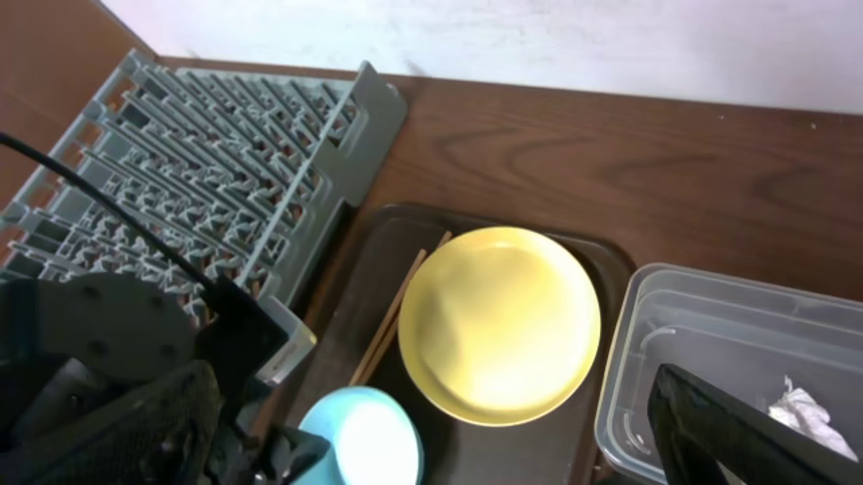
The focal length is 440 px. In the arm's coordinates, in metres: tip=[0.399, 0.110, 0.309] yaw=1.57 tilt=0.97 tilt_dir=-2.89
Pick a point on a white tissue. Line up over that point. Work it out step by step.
White tissue: at (796, 410)
Going straight down, the gripper lands at: (559, 456)
Error right in the picture ≈ 0.165 m
Error up in the picture ≈ 0.028 m
Picture right, in the arm's axes = (cos(yaw), sin(yaw)) = (cos(1.57), sin(1.57)) = (0.001, 1.000)
Picture up, in the arm's axes = (-sin(yaw), cos(yaw)) = (-1.000, 0.001)
Move = error right × picture right + error up × picture up = 0.165 × (0.001, 1.000) + 0.028 × (-1.000, 0.001) = (-0.028, 0.165) m
New position = tip + move = (0.399, 0.110) + (-0.028, 0.165) = (0.371, 0.275) m
Length of the move = √((-0.028)² + 0.165²) = 0.167 m
Lined up already (within 0.02 m)? 0.167 ≥ 0.02, so no
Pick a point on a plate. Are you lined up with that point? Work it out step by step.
Plate: at (499, 317)
Going straight down, the gripper lands at: (559, 456)
Error right in the picture ≈ -0.040 m
Error up in the picture ≈ 0.120 m
Picture right, in the arm's axes = (cos(yaw), sin(yaw)) = (cos(1.57), sin(1.57)) = (0.001, 1.000)
Picture up, in the arm's axes = (-sin(yaw), cos(yaw)) = (-1.000, 0.001)
Move = error right × picture right + error up × picture up = -0.040 × (0.001, 1.000) + 0.120 × (-1.000, 0.001) = (-0.120, -0.040) m
New position = tip + move = (0.399, 0.110) + (-0.120, -0.040) = (0.279, 0.070) m
Length of the move = √((-0.120)² + (-0.040)²) = 0.126 m
Lined up (within 0.02 m)? 0.126 ≥ 0.02, so no
